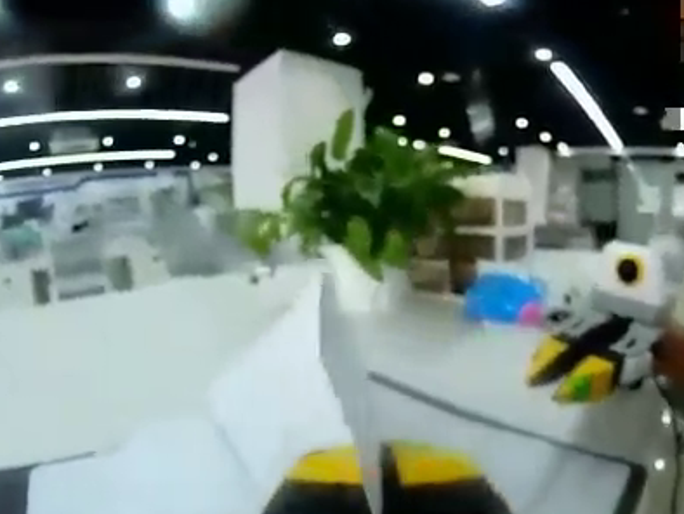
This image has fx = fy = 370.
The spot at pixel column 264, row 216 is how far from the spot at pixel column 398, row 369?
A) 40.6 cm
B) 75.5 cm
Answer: A)
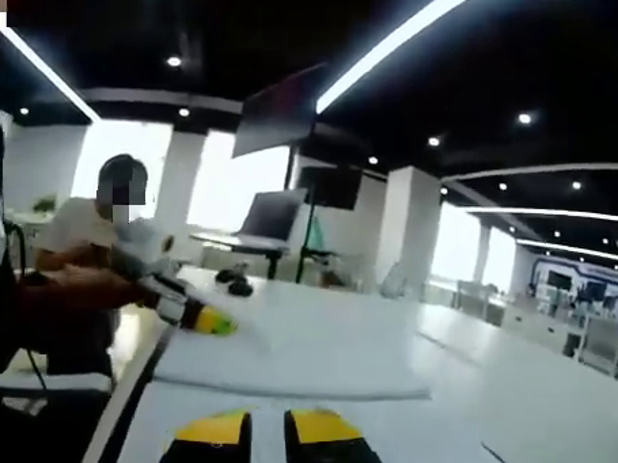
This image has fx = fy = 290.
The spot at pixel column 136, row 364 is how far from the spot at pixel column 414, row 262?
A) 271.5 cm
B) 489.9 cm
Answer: B)
